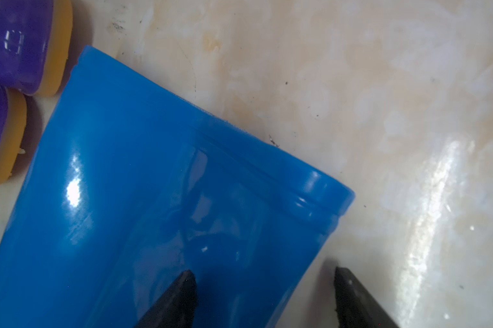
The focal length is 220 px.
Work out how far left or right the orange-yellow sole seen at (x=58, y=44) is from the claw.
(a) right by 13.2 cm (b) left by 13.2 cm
(b)

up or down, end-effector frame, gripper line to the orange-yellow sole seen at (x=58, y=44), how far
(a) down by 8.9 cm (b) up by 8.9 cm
(b)

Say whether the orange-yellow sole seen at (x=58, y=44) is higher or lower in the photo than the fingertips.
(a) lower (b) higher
(b)

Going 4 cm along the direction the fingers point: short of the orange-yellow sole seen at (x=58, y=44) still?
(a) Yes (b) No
(a)

